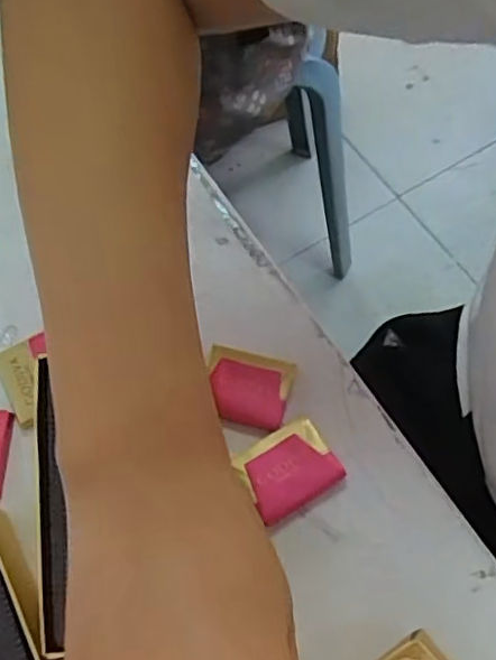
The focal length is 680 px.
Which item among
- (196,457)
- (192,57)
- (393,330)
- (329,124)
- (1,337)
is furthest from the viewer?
(329,124)

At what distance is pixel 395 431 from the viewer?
28.2 cm

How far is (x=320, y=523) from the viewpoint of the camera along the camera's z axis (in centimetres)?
26.7

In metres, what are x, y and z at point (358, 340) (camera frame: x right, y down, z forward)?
(0.184, 0.017, 1.121)

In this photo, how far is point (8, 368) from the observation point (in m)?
0.309

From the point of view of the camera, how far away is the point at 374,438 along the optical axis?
0.282m

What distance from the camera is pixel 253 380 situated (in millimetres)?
294

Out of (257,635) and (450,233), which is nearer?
(257,635)

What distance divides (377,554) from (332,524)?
2.1cm

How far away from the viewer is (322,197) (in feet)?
4.005

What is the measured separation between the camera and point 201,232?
33.8 centimetres

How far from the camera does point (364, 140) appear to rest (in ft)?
3.967

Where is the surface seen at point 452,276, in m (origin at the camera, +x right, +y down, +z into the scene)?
(0.355, -0.093, 1.168)

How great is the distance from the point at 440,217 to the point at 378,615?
3.513ft

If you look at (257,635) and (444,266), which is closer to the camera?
(257,635)

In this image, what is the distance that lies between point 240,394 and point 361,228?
96.9 cm

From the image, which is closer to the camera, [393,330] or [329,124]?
[393,330]

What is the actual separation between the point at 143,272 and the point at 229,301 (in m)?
0.105

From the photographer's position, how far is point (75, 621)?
177mm

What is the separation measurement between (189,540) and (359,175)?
3.688ft

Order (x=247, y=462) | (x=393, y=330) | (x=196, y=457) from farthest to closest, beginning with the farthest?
1. (x=393, y=330)
2. (x=247, y=462)
3. (x=196, y=457)

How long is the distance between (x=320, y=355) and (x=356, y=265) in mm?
899

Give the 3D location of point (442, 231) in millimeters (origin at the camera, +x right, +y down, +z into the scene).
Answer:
(350, -177, 1217)
